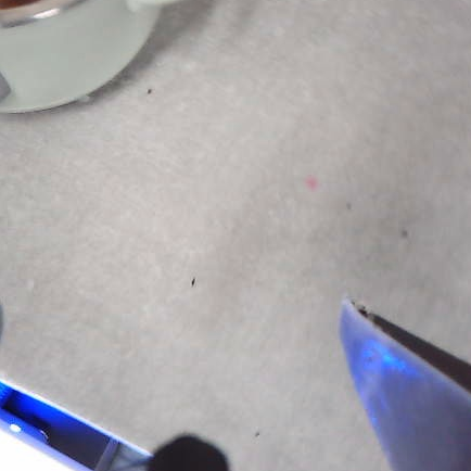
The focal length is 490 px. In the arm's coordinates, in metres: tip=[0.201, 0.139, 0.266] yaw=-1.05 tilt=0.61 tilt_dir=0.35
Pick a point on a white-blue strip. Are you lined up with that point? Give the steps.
White-blue strip: at (4, 452)
Going straight down, the gripper lands at: (139, 323)
Gap right in the image ≈ -0.028 m
Gap up in the image ≈ -0.019 m
Image right, in the arm's axes = (cos(yaw), sin(yaw)) = (cos(-1.05), sin(-1.05)) = (0.498, -0.867)
Image up, in the arm's axes = (-sin(yaw), cos(yaw)) = (0.867, 0.498)
Move = gap right × image right + gap up × image up = -0.028 × (0.498, -0.867) + (-0.019) × (0.867, 0.498) = (-0.030, 0.015) m
Goal = tip + move = (0.201, 0.139) + (-0.030, 0.015) = (0.171, 0.154) m
Distance to move = √((-0.030)² + 0.015²) = 0.034 m
Lined up (within 0.02 m)? 0.034 ≥ 0.02, so no
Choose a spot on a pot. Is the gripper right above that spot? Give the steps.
Pot: at (11, 49)
Going straight down, the gripper lands at: (139, 323)
Gap right in the image ≈ -0.086 m
Gap up in the image ≈ 0.158 m
Image right, in the arm's axes = (cos(yaw), sin(yaw)) = (cos(-1.05), sin(-1.05)) = (0.498, -0.867)
Image up, in the arm's axes = (-sin(yaw), cos(yaw)) = (0.867, 0.498)
Move = gap right × image right + gap up × image up = -0.086 × (0.498, -0.867) + 0.158 × (0.867, 0.498) = (0.094, 0.153) m
Goal = tip + move = (0.201, 0.139) + (0.094, 0.153) = (0.295, 0.292) m
Distance to move = √(0.094² + 0.153²) = 0.180 m
Lined up (within 0.02 m)? 0.180 ≥ 0.02, so no
